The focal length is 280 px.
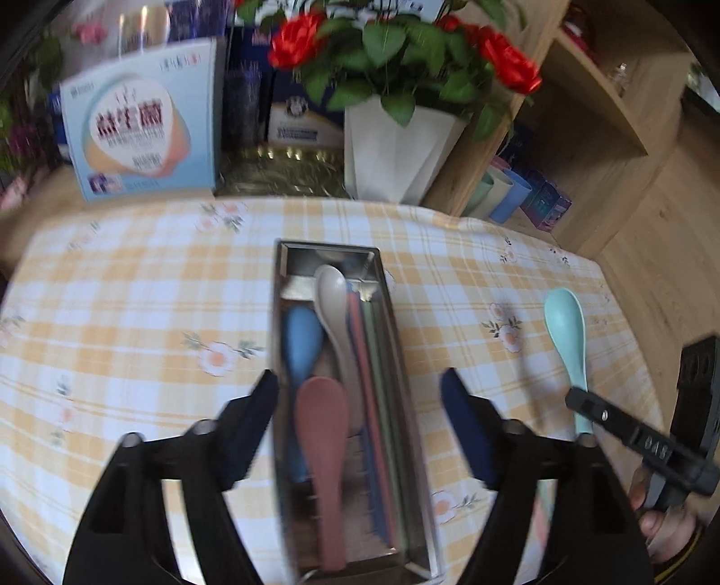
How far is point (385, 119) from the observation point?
0.259 metres

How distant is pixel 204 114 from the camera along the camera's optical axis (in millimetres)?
267

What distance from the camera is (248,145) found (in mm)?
442

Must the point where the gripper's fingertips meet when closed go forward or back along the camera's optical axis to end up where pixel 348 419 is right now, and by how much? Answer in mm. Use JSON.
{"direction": "forward", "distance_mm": 53}

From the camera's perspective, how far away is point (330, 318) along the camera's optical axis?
9.24 inches

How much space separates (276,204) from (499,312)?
1.033 feet

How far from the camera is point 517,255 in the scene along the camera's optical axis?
1.367 feet

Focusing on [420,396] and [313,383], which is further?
[420,396]

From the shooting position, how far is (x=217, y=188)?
0.361 metres

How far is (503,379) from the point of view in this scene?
26.0 cm

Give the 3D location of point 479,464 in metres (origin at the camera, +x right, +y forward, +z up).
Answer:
(0.038, 0.070, -0.052)

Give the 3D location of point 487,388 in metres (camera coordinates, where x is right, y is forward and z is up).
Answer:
(0.131, 0.249, -0.090)

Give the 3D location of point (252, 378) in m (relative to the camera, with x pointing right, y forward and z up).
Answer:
(-0.084, 0.201, -0.062)

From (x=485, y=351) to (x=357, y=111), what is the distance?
12.22 inches

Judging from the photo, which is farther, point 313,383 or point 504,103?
point 504,103

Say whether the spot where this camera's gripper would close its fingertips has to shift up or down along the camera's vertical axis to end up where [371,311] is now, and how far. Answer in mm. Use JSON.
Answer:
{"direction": "up", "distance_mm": 24}

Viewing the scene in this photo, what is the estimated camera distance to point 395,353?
0.201 m

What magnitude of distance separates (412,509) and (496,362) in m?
0.182

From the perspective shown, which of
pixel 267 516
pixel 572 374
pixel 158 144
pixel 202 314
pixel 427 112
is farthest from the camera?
pixel 158 144

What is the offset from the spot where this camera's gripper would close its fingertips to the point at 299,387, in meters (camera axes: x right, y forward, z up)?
(-0.041, 0.056, -0.027)

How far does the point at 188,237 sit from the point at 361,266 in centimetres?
19.8

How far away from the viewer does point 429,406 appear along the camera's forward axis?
22.4 cm

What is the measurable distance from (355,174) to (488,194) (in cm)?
24.5

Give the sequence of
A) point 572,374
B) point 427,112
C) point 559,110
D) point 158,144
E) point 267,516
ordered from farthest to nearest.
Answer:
point 559,110 > point 158,144 > point 427,112 > point 572,374 > point 267,516

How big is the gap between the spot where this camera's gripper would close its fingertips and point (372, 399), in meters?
0.084

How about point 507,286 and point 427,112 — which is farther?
point 507,286

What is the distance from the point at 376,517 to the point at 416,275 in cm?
25.2
